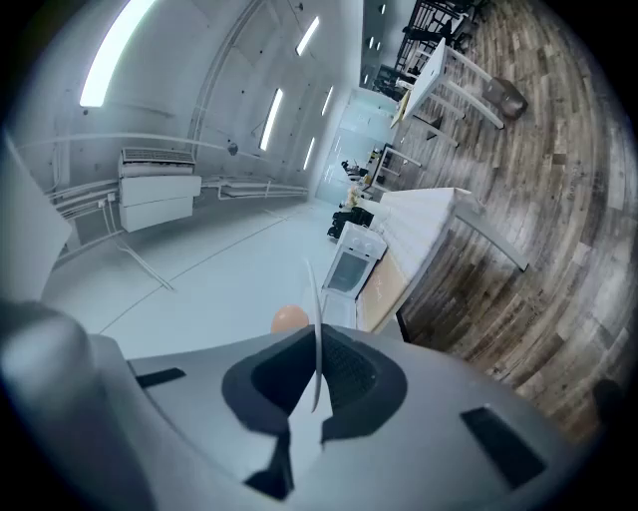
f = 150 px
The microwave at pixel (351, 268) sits ninety-three centimetres from the camera.
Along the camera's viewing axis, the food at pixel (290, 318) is fourteen centimetres out.
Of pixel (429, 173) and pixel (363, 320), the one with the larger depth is pixel (429, 173).
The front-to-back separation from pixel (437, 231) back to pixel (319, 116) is three hundred seventy-eight centimetres.
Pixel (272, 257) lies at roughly one hundred seventy-two centimetres from the camera.
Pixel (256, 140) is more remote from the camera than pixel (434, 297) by one hundred eighty-eight centimetres.
